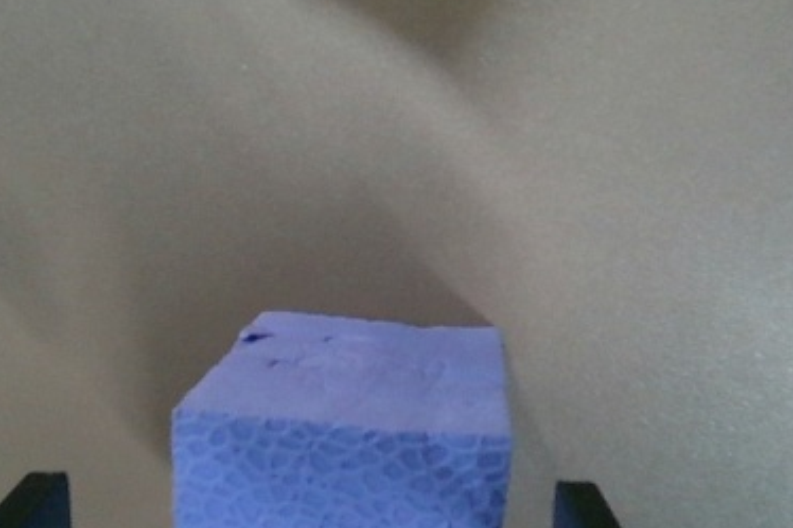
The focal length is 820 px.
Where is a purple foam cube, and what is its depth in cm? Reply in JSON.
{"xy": [342, 448], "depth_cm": 14.2}
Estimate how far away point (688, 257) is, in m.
0.191
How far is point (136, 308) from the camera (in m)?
0.209
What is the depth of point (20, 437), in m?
0.218
